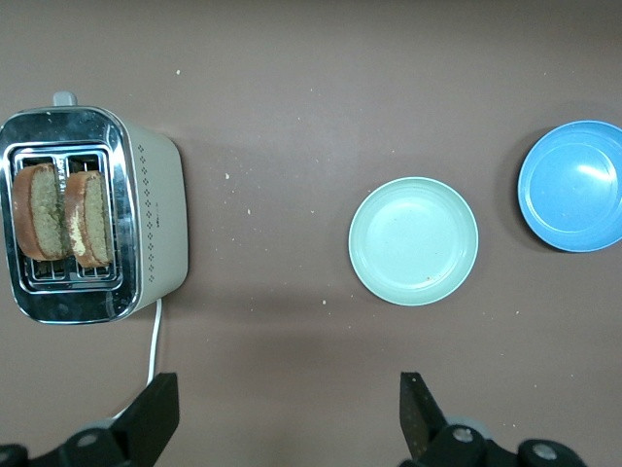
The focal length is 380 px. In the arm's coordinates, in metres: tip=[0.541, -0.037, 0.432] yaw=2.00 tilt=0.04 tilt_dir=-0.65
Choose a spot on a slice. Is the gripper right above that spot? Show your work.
Slice: at (85, 201)
Going straight down, the gripper lands at: (317, 247)
Offset right in the picture ≈ -0.229 m
Offset up in the picture ≈ 0.079 m
Picture right, in the arm's axes = (cos(yaw), sin(yaw)) = (cos(2.00), sin(2.00)) = (-0.416, 0.909)
Picture up, in the arm's axes = (-sin(yaw), cos(yaw)) = (-0.909, -0.416)
Move = offset right × picture right + offset up × picture up = -0.229 × (-0.416, 0.909) + 0.079 × (-0.909, -0.416) = (0.023, -0.241) m
New position = tip + move = (0.541, -0.037) + (0.023, -0.241) = (0.564, -0.278) m
Distance to move = √(0.023² + (-0.241)²) = 0.242 m
Lined up (within 0.02 m)? 0.242 ≥ 0.02, so no
